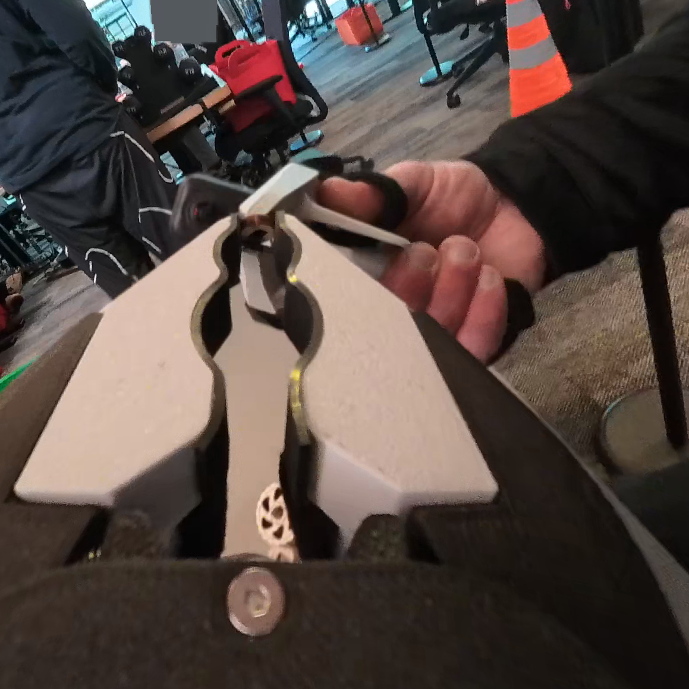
How far away from the viewer does the sign stand at pixel <662, 347> sit (inches)? Tell me briefly. Close to 32.3 inches.
Is the spot at pixel <493, 63> or the small spoked wooden wheel at pixel <276, 513> the nearer one? Answer in a sentence. The small spoked wooden wheel at pixel <276, 513> is in front.
How far back from the lens is the orange cone at pixel <532, 44> (inches)? Tell me briefly. 52.4 inches.
Report the depth value at the spot at pixel <373, 436>. Report lengths in inches. Tell me briefly. Maybe 3.0 inches.
Give the 3D distance separating the sign stand at pixel <662, 347> and the spot at pixel <54, 439>. Report lengths in inches. Tell me briefly. Around 35.7 inches.
20 inches: is the spot at pixel <487, 249> farther than that from the camera? no
What's the difference between how far the spot at pixel <682, 343> is and how far the spot at pixel <54, 439> is from the camera (inches)? Tell me briefly. Roughly 42.4 inches farther from the camera.
